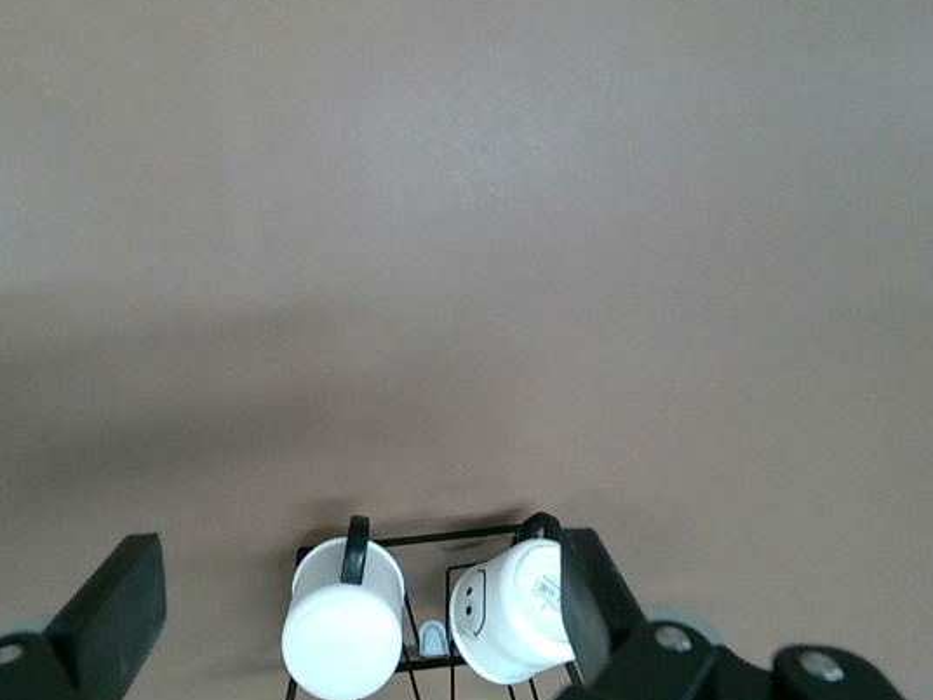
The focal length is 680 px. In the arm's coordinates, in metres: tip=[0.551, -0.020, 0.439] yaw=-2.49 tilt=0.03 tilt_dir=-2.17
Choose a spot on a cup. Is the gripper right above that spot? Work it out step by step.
Cup: at (343, 638)
Going straight down, the gripper lands at: (376, 311)
Gap right in the picture ≈ -0.028 m
Gap up in the picture ≈ -0.216 m
Picture right, in the arm's axes = (cos(yaw), sin(yaw)) = (cos(-2.49), sin(-2.49)) = (-0.795, -0.606)
Picture up, in the arm's axes = (-sin(yaw), cos(yaw)) = (0.606, -0.795)
Move = gap right × picture right + gap up × picture up = -0.028 × (-0.795, -0.606) + (-0.216) × (0.606, -0.795) = (-0.109, 0.189) m
New position = tip + move = (0.551, -0.020) + (-0.109, 0.189) = (0.442, 0.169) m
Length of the move = √((-0.109)² + 0.189²) = 0.218 m
Lined up (within 0.02 m)? 0.218 ≥ 0.02, so no
